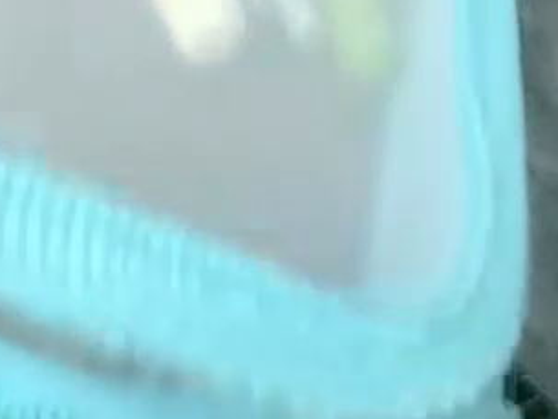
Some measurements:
> Distance of the spot at (141, 22) from the lens? Use a full sentence.
The picture puts the spot at (141, 22) at a depth of 17.7 centimeters.
> Does the spot at (107, 22) appear deeper in the image than the spot at (536, 412)? (Y/N)
Y.
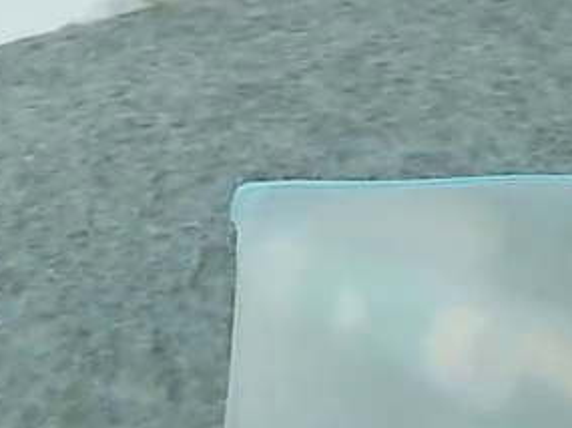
> Distance of the spot at (512, 350) from the lens? Use a full sentence.
The picture puts the spot at (512, 350) at a depth of 23.5 centimeters.
> Does the pouch at (506, 324) appear deeper in the image than the spot at (5, 320)? (Y/N)
N.
